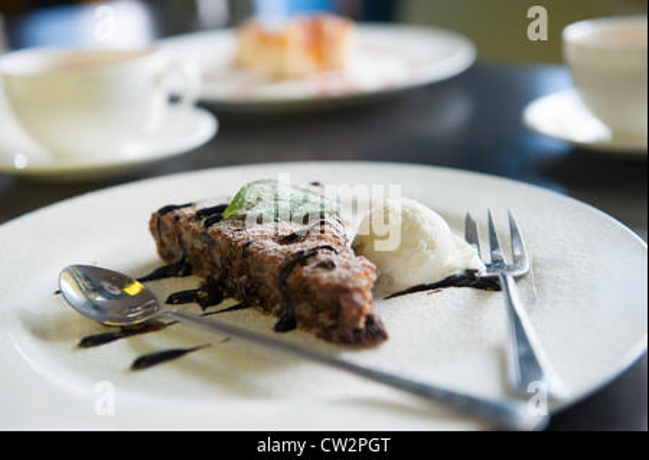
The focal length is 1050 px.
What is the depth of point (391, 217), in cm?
40.7
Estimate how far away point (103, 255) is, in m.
0.42
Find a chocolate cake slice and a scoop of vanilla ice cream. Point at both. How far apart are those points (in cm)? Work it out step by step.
Chocolate cake slice: pixel (277, 268), depth ≈ 37.2 cm
Scoop of vanilla ice cream: pixel (411, 245), depth ≈ 39.8 cm
Gap in the image plane ≈ 5.0 cm
Depth gap = 39.8 - 37.2 = 2.6 cm
Distance = √(gap in the image plane² + depth gap²) = √(5.0² + 2.6²) = 5.6 cm
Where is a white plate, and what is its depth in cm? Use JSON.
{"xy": [356, 82], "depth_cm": 65.4}
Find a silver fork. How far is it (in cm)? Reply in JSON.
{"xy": [521, 326], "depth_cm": 33.5}
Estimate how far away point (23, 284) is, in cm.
39.3
